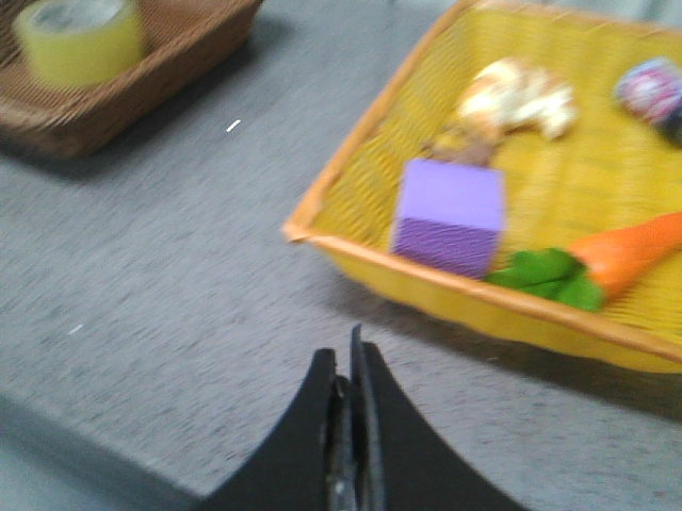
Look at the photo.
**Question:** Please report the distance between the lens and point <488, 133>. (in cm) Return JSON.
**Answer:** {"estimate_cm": 46}

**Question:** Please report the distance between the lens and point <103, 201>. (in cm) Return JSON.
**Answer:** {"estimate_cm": 43}

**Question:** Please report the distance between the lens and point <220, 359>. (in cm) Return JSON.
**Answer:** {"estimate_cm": 33}

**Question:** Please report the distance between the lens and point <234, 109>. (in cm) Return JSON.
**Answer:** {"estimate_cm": 53}

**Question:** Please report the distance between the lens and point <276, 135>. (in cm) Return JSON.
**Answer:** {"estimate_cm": 50}

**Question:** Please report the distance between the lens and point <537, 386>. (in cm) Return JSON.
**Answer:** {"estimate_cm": 32}

